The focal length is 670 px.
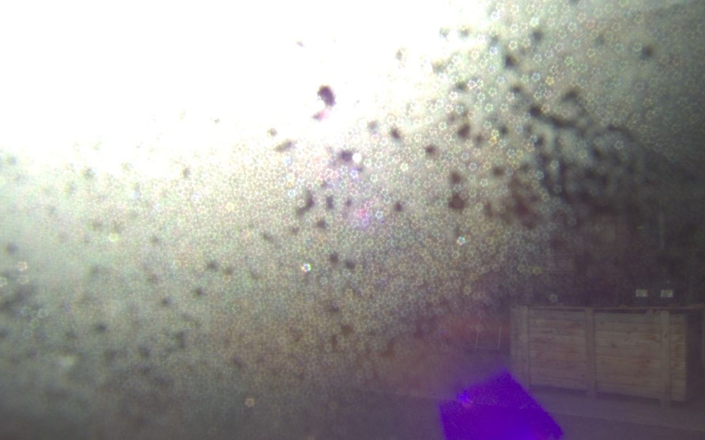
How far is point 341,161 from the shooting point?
20.1 m

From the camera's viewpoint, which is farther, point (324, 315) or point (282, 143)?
point (282, 143)

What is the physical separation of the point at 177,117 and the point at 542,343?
1202cm

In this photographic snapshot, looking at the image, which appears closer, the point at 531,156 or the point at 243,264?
the point at 243,264

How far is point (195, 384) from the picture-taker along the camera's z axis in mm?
8647

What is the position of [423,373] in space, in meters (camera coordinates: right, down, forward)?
(1.01, 2.07, 9.26)

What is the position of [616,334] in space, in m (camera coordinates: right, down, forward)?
(2.90, 1.20, 7.07)

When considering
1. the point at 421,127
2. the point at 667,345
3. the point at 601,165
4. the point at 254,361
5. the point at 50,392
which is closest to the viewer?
the point at 667,345

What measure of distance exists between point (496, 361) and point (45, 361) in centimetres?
709

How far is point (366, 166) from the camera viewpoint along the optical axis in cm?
2067

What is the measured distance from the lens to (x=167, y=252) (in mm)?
11528

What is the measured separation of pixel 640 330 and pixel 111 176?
8685 millimetres

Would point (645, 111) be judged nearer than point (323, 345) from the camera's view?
No

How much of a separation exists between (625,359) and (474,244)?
16.3 m

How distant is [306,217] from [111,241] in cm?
1676

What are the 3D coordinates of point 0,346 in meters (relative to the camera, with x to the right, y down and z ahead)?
(-6.59, 2.30, 12.98)

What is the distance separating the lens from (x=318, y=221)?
27.7 m

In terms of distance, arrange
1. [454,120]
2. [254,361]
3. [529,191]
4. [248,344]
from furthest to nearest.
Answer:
[529,191] > [454,120] > [248,344] > [254,361]

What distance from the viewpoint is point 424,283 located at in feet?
46.3

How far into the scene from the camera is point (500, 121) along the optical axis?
607 inches

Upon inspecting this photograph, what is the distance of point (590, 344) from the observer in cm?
721

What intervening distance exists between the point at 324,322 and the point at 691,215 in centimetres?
669

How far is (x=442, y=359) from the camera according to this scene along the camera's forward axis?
10944 mm
